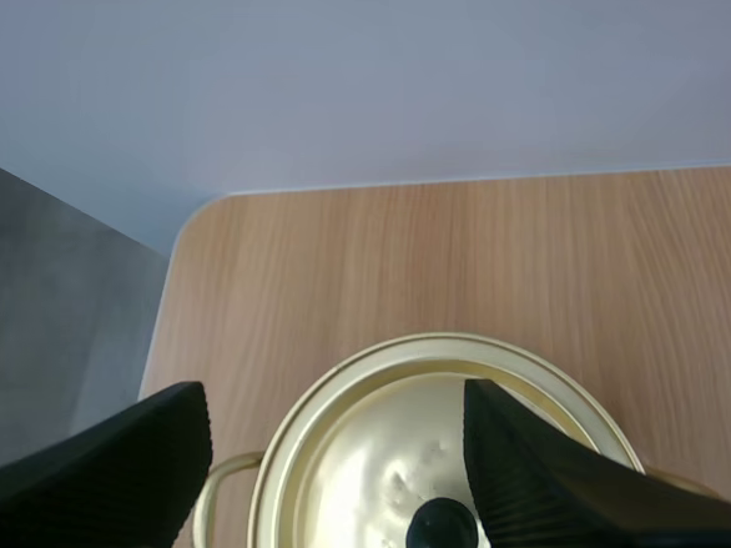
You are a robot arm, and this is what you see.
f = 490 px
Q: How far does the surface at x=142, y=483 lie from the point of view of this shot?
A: Approx. 9.3 cm.
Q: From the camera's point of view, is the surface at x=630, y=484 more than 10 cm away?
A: No.
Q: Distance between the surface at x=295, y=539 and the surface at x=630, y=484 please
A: Approx. 18.5 cm.
